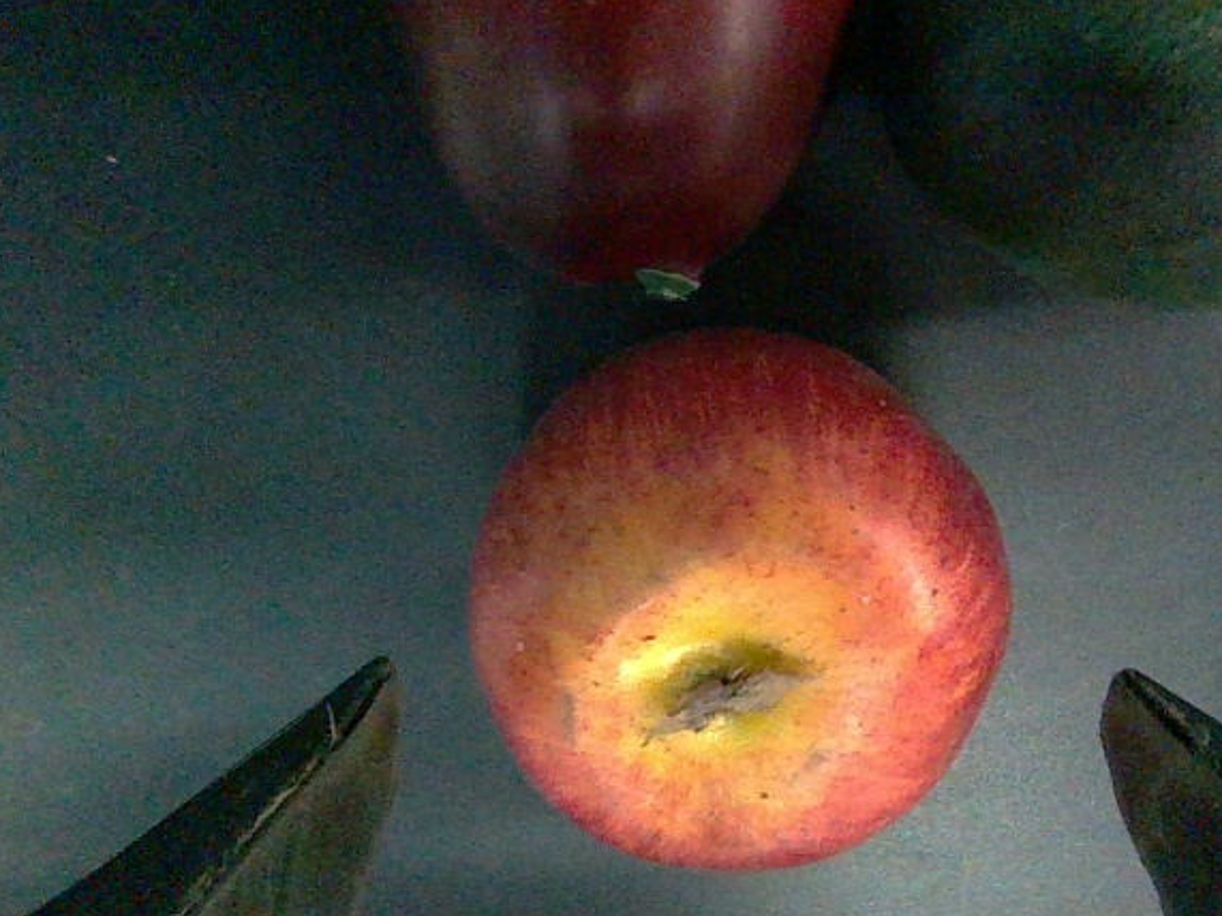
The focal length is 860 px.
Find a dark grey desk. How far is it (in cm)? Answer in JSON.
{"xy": [189, 407], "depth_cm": 16.1}
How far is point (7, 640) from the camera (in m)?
0.174
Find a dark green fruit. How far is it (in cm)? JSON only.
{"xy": [1131, 131], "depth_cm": 9.4}
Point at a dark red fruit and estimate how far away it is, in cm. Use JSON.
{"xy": [619, 118], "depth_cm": 9.9}
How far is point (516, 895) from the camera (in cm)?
19.4
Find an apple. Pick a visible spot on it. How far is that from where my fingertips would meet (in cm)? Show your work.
Where the fingertips would meet: pixel (748, 696), depth ≈ 10.0 cm
Apple: pixel (741, 602), depth ≈ 10.1 cm
Ahead = object depth − fingertip depth = 10.1 − 10.0 = 0.1 cm
Right of the fingertips ≈ -0.1 cm
Down from the fingertips ≈ -1.1 cm
Straight-line distance = √(ahead² + right² + down²) = √(0.1² + (-0.1)² + (-1.1)²) = 1.1 cm
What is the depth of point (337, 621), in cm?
17.4
